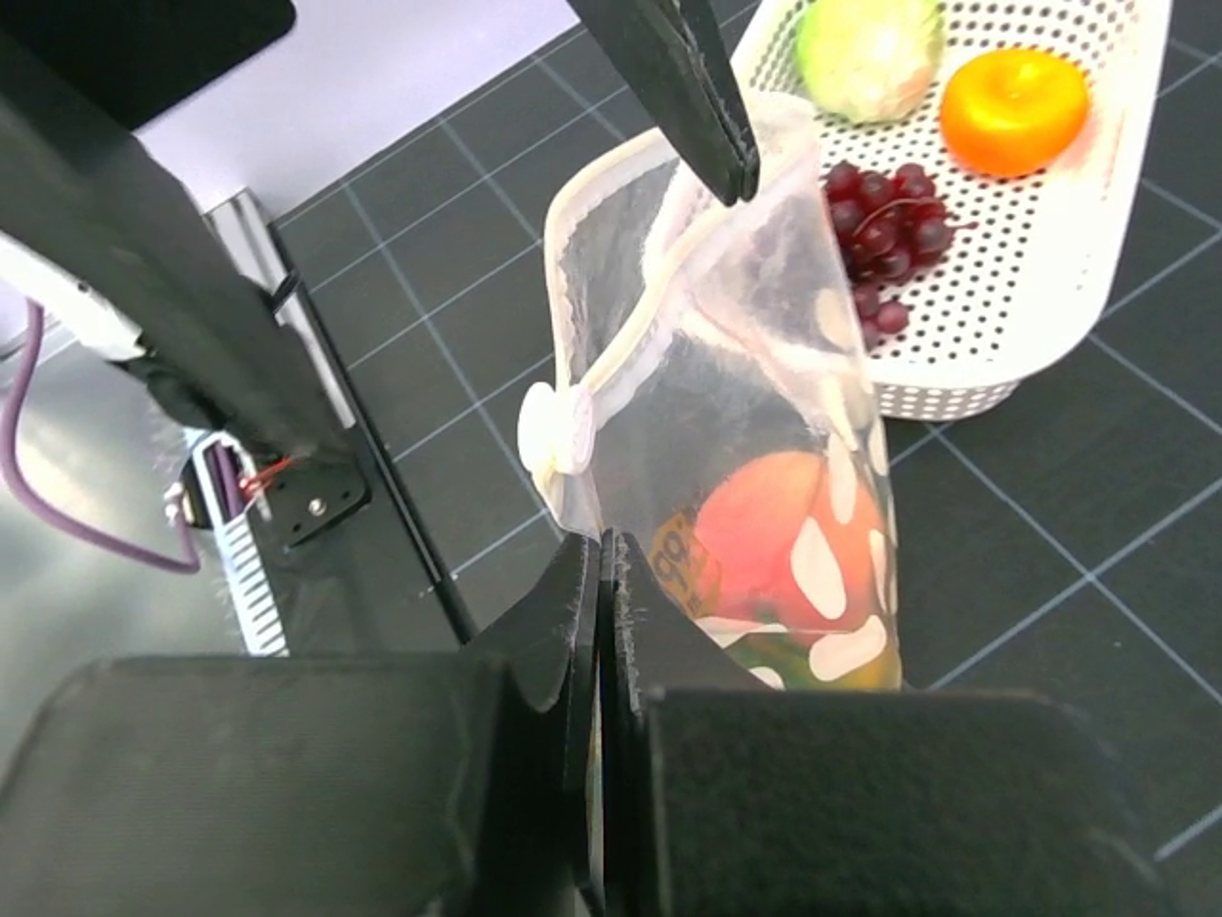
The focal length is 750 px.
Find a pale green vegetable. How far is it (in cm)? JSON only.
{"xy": [867, 52], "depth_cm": 48.2}
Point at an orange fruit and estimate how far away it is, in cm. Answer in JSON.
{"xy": [1016, 104], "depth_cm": 45.4}
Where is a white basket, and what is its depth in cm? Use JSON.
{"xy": [1016, 295], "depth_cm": 45.3}
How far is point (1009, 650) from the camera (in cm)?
37.1
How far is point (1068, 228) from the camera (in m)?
0.444
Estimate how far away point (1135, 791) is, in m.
0.332
